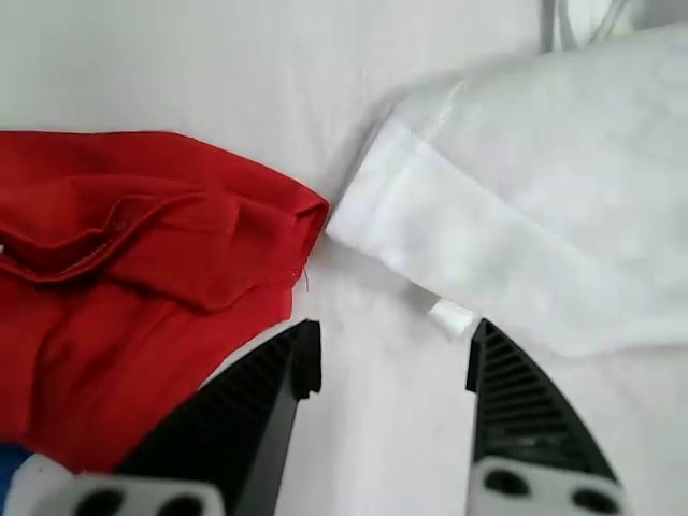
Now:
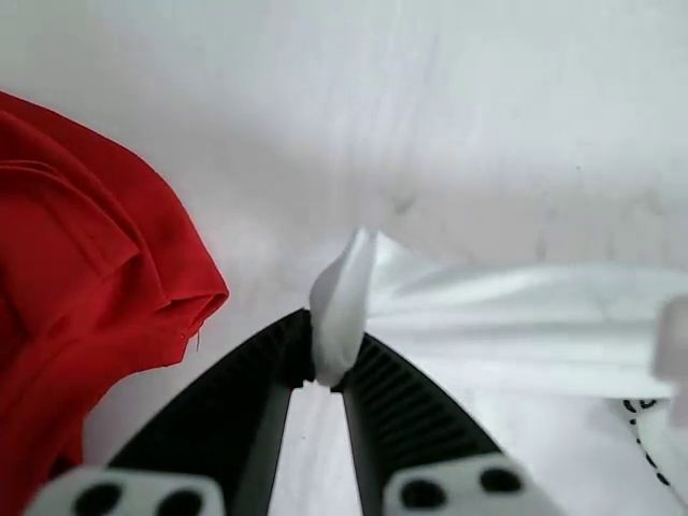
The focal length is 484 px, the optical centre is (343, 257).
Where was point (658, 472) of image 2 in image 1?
out of view
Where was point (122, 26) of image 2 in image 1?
[74, 17]
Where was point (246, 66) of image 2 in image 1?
[187, 20]
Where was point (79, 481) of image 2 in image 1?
on the gripper
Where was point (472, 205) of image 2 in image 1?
[429, 95]
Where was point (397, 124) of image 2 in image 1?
[337, 35]
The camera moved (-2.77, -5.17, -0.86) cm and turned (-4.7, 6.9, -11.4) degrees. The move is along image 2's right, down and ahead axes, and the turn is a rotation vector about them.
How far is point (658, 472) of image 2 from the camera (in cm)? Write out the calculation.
Match in image 1: out of view, so can't triangulate
Depth ≈ 19.9 cm
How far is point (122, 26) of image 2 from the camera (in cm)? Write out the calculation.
Match in image 1: (74, 17)
Lens distortion: small
Corrected for the turn = (74, 17) rotated by (4.7, -6.9, 11.4) degrees = (41, -118)
Disparity in y = -118 - 26 = -144 px
Pixels from centre = -118 - 257 = -375 px
Depth = (focal length · move down - pixels from centre · move ahead) / disparity = (484 · (-5.17) - (-375) · (-0.86)) / (-144) = (-2502.28 - 322.5) / (-144) = -2824.78 / (-144) = 19.6 cm
